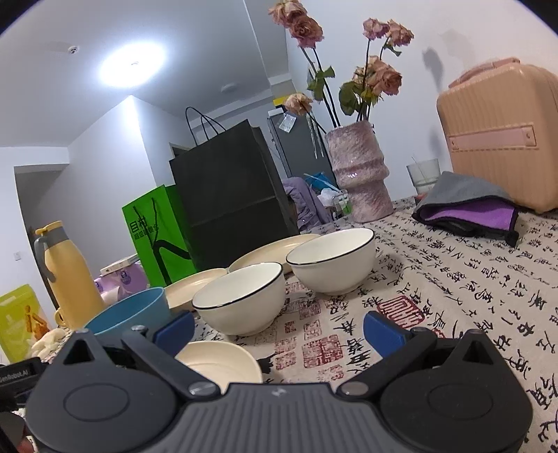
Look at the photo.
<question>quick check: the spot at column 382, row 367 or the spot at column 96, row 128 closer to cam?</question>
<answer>The spot at column 382, row 367</answer>
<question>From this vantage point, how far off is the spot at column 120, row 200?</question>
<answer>2.90 metres</answer>
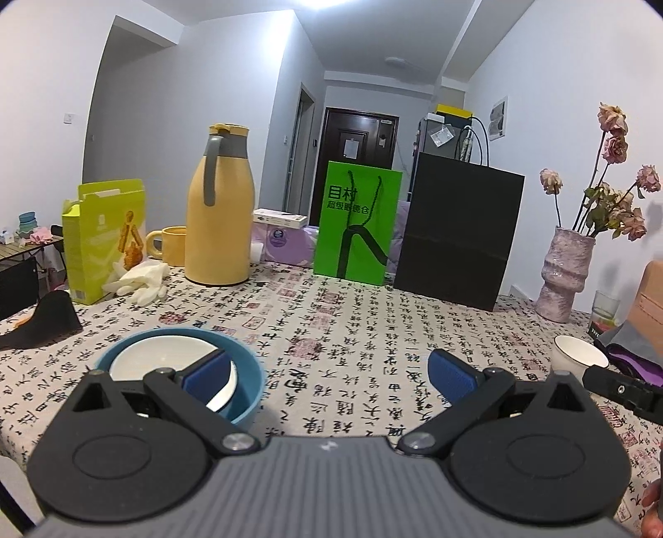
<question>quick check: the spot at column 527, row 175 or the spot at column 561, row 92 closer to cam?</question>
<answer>The spot at column 561, row 92</answer>
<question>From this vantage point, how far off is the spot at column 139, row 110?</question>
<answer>2.85 metres</answer>
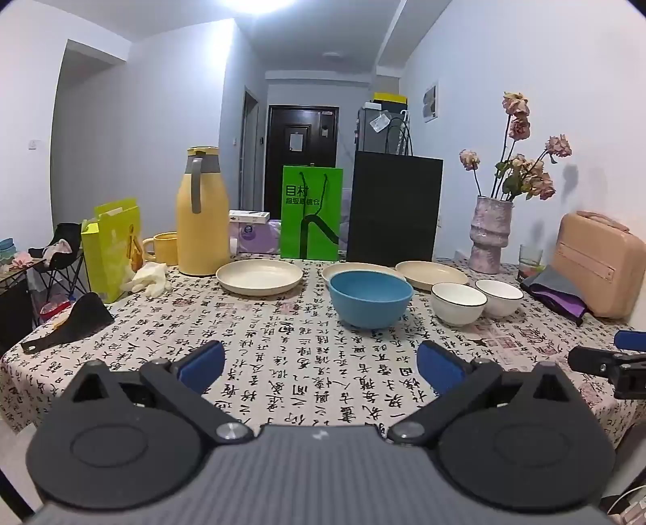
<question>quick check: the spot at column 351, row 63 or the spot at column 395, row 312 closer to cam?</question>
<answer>The spot at column 395, row 312</answer>
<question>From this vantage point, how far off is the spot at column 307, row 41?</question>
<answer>3.19 metres</answer>
